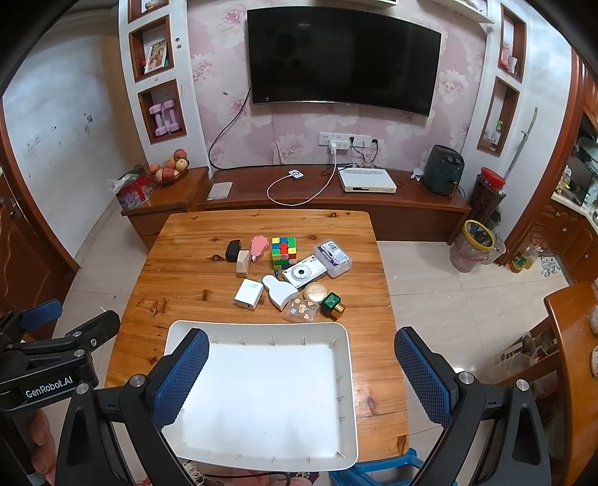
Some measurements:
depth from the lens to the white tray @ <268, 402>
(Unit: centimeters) about 34.7 centimetres
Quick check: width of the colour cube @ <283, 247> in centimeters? about 5.3 centimetres
